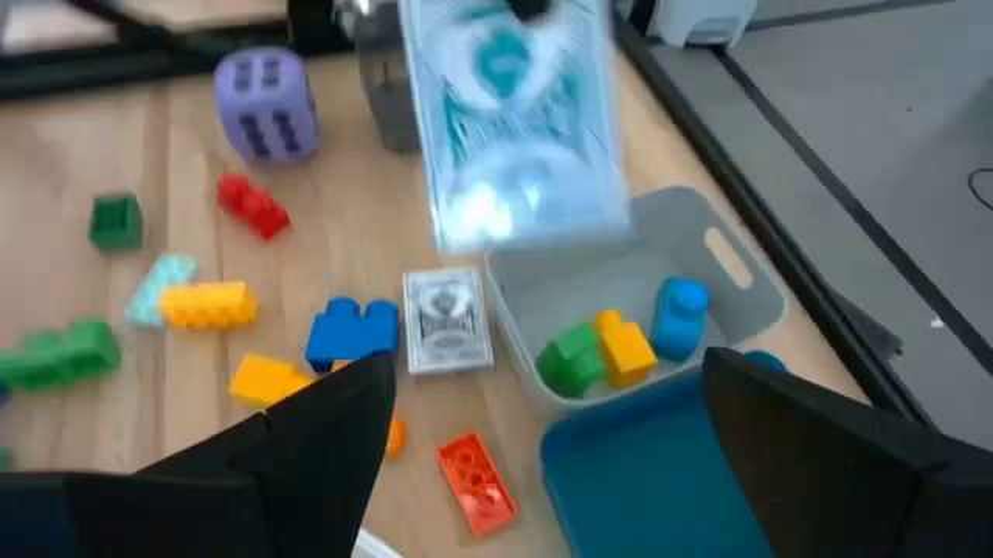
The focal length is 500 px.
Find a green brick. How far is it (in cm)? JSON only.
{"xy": [573, 357], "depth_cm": 34.4}
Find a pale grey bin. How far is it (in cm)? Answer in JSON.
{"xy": [652, 295], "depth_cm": 44.7}
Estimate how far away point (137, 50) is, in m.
0.57
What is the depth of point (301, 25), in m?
0.58
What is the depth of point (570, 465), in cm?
36.4
